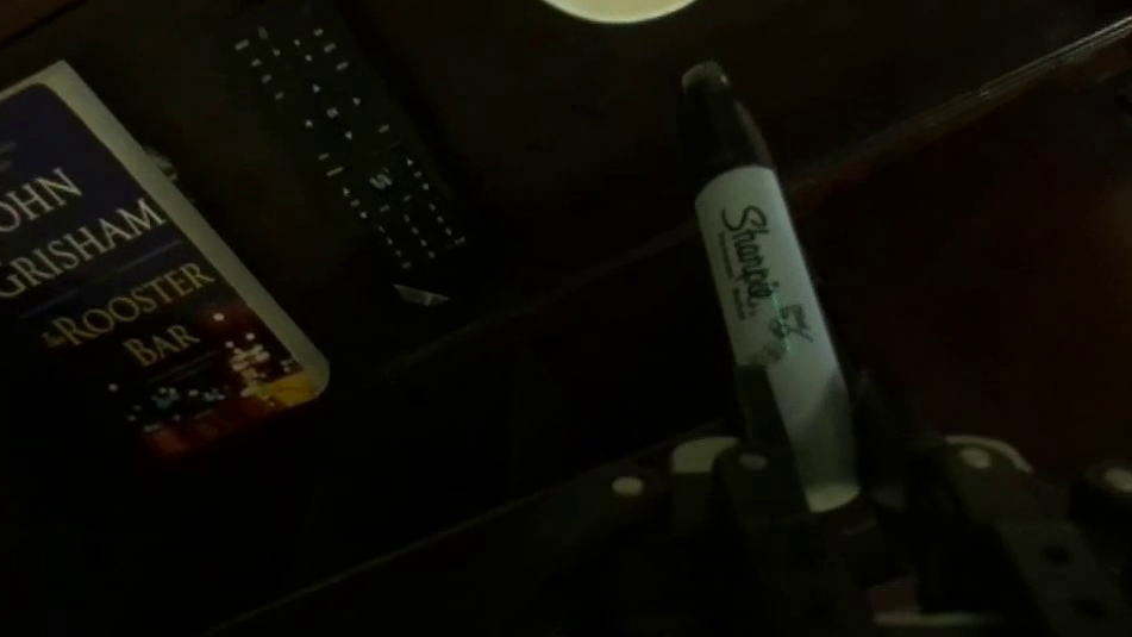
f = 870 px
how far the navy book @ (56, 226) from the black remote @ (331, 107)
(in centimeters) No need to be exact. 14 centimeters
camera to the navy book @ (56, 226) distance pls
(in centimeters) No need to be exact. 40 centimeters
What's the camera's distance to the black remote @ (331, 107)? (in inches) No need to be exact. 15 inches
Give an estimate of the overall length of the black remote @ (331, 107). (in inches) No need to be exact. 6 inches
